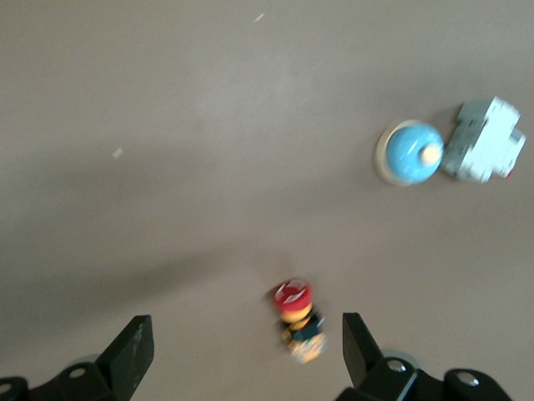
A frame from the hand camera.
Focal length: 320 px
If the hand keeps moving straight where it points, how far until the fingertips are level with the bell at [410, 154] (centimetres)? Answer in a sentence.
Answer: The axial distance from the jaws to the bell at [410, 154] is 16 cm.
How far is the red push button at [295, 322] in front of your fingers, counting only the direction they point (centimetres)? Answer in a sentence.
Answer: Along the tool axis, the red push button at [295, 322] sits beyond the tool tip by 15 cm.
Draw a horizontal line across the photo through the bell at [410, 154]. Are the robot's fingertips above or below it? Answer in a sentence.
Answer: In the photo, the robot's fingertips are below the bell at [410, 154].
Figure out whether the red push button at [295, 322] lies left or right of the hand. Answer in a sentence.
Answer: The lateral correction needed for the red push button at [295, 322] is to the right.
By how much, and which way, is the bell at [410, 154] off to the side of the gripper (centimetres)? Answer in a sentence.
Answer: The lateral shift required before the jaws line up with the bell at [410, 154] is 15 cm right.
